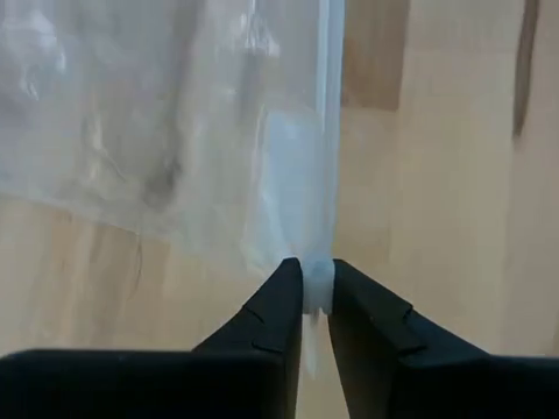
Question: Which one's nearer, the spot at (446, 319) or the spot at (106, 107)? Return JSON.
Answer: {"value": "spot at (446, 319)"}

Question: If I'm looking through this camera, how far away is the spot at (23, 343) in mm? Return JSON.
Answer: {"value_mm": 154}

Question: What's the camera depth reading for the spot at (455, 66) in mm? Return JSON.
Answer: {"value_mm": 156}

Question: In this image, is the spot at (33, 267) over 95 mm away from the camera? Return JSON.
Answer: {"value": true}

